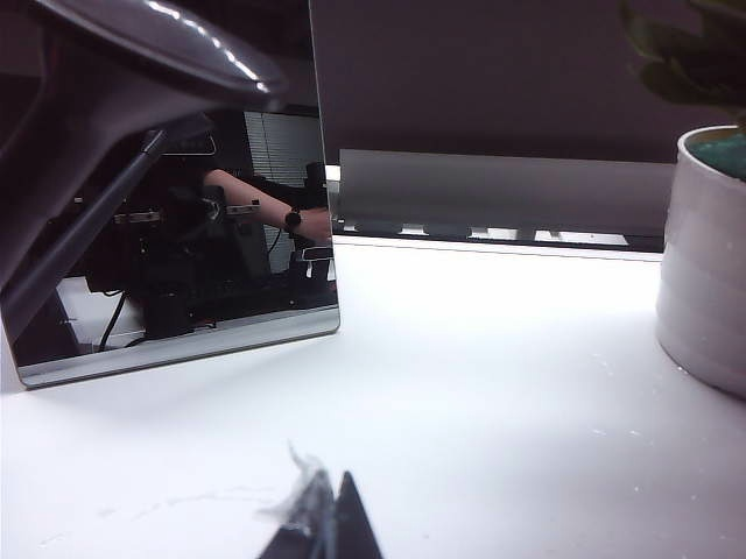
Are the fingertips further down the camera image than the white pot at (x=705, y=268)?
yes
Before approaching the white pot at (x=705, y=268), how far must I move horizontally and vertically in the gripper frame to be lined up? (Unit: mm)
right 193 mm, down 63 mm
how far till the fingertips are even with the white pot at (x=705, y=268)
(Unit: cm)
20.8 cm
